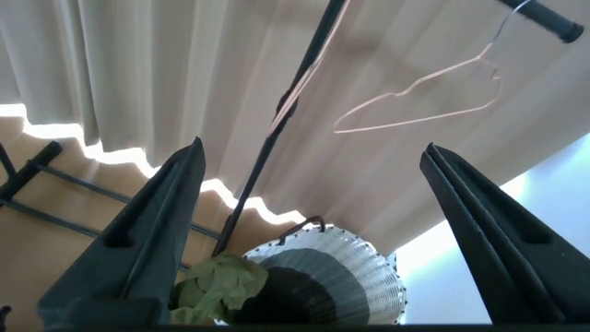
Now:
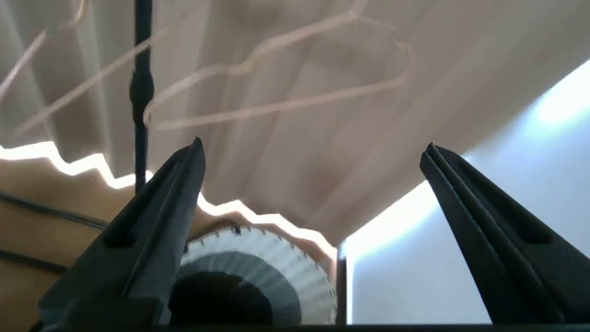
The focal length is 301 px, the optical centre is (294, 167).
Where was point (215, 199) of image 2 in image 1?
[277, 209]
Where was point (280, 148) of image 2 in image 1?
[345, 160]
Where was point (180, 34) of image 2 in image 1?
[284, 60]
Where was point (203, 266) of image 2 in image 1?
[278, 262]
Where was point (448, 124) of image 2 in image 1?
[505, 143]
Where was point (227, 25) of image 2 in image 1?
[325, 54]
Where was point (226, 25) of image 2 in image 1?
[324, 54]
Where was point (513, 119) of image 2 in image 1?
[571, 140]
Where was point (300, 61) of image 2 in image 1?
[380, 85]
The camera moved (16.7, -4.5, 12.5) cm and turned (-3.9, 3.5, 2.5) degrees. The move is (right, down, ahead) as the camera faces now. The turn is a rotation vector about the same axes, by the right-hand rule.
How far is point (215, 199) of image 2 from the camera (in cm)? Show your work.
In image 1: (277, 209)
Lens distortion: small
With the camera's turn undone = (277, 209) rotated by (3.9, -3.5, -2.5) degrees = (260, 190)
Shift in x = 260 − 215 = 45 px
Pixels from centre = 260 − 294 = -34 px
Depth = (focal length × move right − pixels from centre × move ahead) ÷ shift = (301 × 16.7 − (-34) × 12.5) ÷ 45 = (5026.7 − (-425)) ÷ 45 = 5451.7 ÷ 45 = 121.1 cm
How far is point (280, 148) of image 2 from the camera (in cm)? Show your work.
In image 1: (345, 160)
Lens distortion: small
With the camera's turn undone = (345, 160) rotated by (3.9, -3.5, -2.5) degrees = (326, 138)
Shift in x = 326 − 280 = 46 px
Pixels from centre = 326 − 294 = 32 px
Depth = (focal length × move right − pixels from centre × move ahead) ÷ shift = (301 × 16.7 − 32 × 12.5) ÷ 46 = (5026.7 − 400) ÷ 46 = 4626.7 ÷ 46 = 100.6 cm
